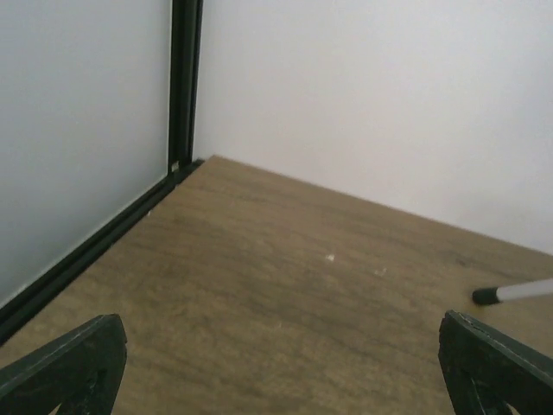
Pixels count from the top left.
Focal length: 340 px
Prompt: The spot at pixel (508, 67) — depth in millimeters?
Response: 396mm

Prompt: What is the distance between the camera and the spot at pixel (56, 13) in millimeters?
Response: 271mm

Prompt: How much distance lies between the spot at pixel (508, 67) and the spot at pixel (240, 184), point to point in millimeters?
Response: 363mm

Prompt: At what distance from the camera does the spot at pixel (359, 69) appear in millimeters?
Response: 437mm

Prompt: Which is closer to the camera if you compare the spot at pixel (84, 327) and the spot at pixel (240, 184)?
Response: the spot at pixel (84, 327)

